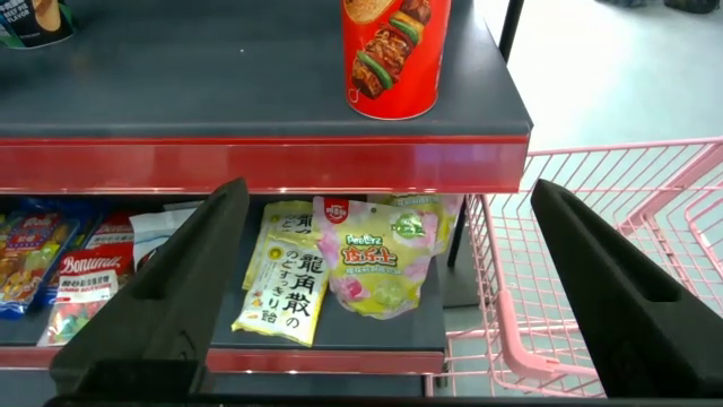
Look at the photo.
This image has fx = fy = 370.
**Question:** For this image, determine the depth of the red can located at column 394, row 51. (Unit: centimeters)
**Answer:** 21.0

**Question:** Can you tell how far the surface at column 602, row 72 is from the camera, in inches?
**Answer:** 81.9

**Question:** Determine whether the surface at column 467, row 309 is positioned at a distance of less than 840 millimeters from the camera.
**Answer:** Nope.

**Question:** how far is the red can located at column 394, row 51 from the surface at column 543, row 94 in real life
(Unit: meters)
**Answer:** 2.092

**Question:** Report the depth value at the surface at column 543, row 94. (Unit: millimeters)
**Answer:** 1980

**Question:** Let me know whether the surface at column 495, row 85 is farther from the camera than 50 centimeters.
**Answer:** Nope.

